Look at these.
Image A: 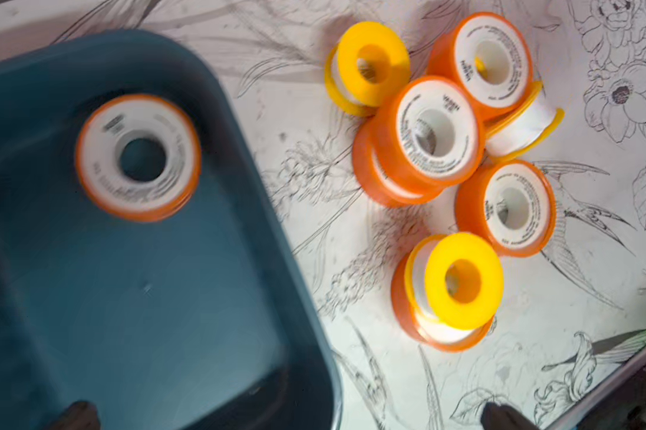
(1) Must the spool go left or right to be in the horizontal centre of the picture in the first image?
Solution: right
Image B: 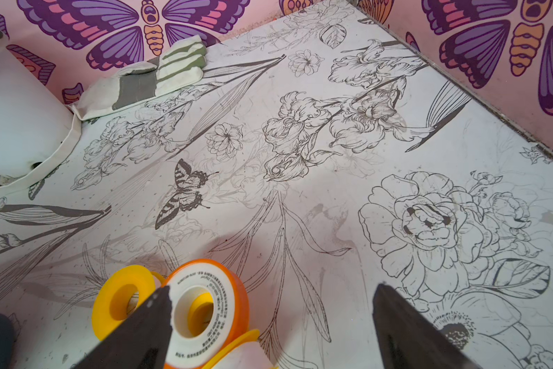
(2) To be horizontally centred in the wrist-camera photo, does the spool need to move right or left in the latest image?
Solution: right
